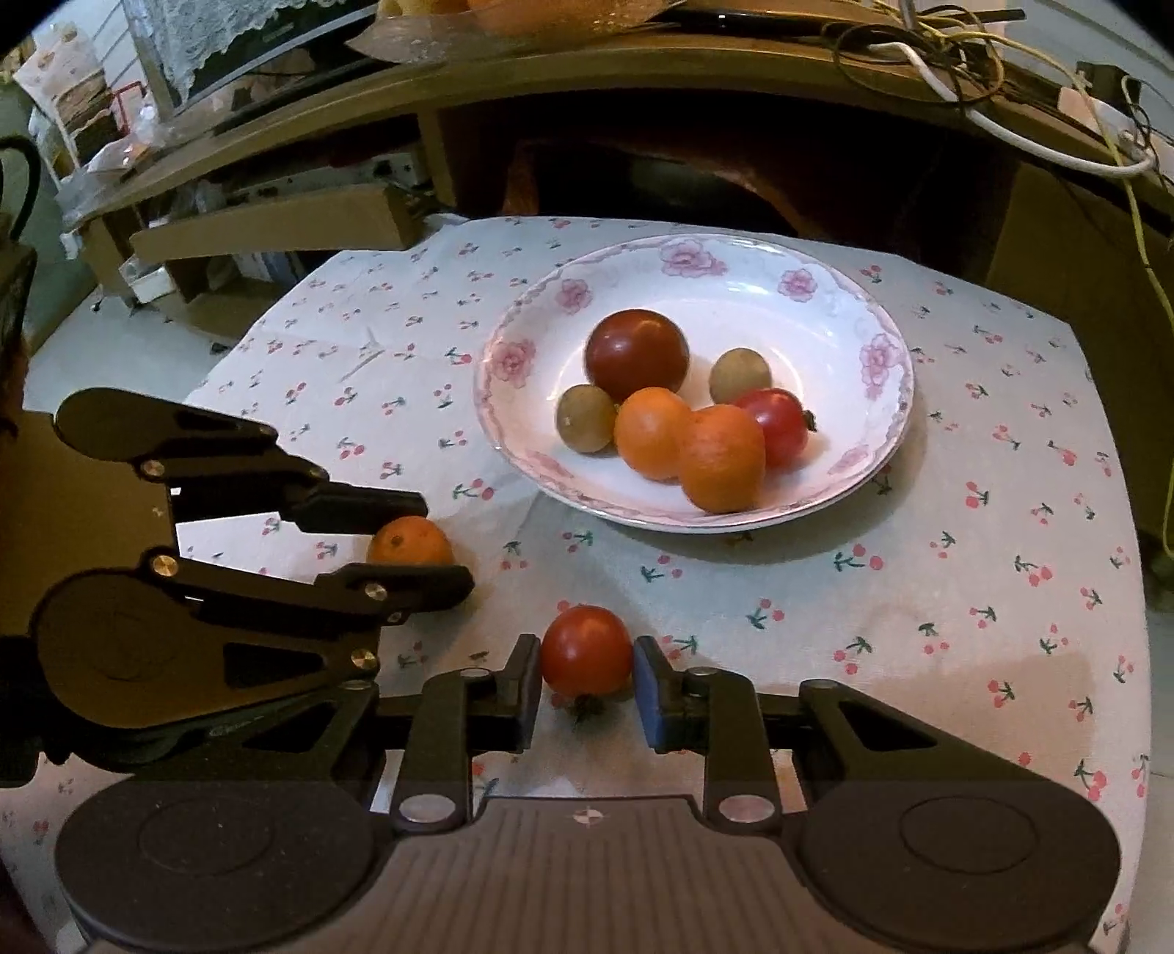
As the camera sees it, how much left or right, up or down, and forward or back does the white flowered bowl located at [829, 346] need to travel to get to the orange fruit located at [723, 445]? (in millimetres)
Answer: Left 69 mm, then down 57 mm, then back 64 mm
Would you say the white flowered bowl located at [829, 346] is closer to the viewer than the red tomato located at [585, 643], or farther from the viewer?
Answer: Farther
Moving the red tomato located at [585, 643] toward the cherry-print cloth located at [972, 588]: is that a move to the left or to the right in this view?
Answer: Right
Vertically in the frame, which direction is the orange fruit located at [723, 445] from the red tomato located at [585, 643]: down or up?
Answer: Up
